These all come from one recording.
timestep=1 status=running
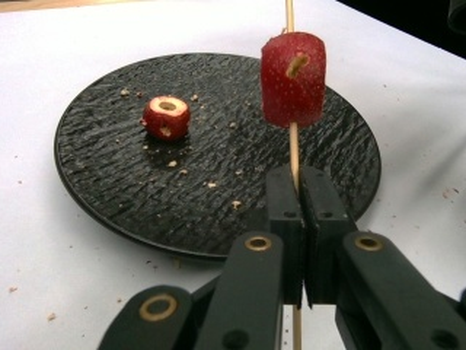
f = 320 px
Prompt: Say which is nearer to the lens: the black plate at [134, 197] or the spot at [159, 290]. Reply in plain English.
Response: That would be the spot at [159, 290].

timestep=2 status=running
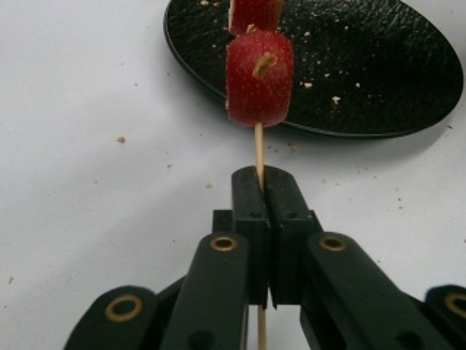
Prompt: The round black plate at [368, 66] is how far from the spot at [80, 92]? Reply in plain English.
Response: Roughly 19.6 centimeters in a straight line.

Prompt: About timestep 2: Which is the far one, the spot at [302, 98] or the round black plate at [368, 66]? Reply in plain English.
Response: I think the round black plate at [368, 66].

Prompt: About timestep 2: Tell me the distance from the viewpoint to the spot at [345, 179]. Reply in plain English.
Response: Close to 17.6 centimeters.

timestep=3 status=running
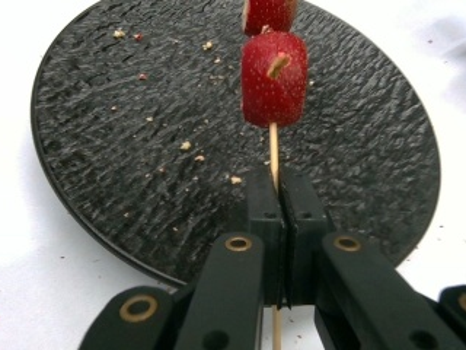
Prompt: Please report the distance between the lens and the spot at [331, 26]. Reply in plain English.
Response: Somewhere near 21.6 centimeters.

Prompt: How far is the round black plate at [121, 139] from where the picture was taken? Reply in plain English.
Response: About 14.5 centimeters.

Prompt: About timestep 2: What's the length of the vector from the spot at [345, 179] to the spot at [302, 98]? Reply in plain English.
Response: Straight line: 5.7 centimeters.

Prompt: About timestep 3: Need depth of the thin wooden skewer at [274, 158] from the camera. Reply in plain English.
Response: 10.3 centimeters, roughly.

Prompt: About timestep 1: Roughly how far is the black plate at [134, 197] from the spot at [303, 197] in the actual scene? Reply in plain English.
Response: Around 11.0 centimeters.

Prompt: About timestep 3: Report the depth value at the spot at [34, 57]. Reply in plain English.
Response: I'd estimate 17.8 centimeters.

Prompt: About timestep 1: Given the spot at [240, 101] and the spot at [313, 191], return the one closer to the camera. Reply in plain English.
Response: The closer one is the spot at [313, 191].

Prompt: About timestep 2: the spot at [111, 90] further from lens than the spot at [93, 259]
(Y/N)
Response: Y

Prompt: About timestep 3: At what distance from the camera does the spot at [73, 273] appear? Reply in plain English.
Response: Looks like 12.6 centimeters.

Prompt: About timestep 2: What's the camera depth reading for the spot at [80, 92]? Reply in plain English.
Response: 19.2 centimeters.

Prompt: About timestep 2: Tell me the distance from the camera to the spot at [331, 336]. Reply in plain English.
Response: It's 6.5 centimeters away.

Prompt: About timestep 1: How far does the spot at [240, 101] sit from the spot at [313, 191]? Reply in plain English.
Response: They're about 18.5 centimeters apart.

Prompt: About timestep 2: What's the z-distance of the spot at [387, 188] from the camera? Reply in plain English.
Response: The depth is 17.6 centimeters.

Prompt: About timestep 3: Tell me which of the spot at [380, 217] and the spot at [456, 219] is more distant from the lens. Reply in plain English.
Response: It's the spot at [456, 219].

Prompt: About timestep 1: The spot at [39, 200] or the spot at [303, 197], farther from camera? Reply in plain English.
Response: Farther: the spot at [39, 200]

